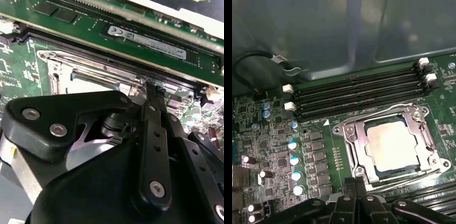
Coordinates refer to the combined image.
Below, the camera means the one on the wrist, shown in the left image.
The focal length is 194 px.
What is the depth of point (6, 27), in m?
0.120
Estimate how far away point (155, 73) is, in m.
0.146
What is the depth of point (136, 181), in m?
0.064
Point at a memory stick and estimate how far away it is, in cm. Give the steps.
Pixel: (161, 44)
Edge pixels: (14, 1), (221, 70)
Size in pixels = sqrt((221 - 14)^2 + (70 - 1)^2) = 218 px
Actual size ≈ 12.5 cm
Depth = focal length * actual size / size in pixels = 194 * 12.5 / 218 = 11.1 cm
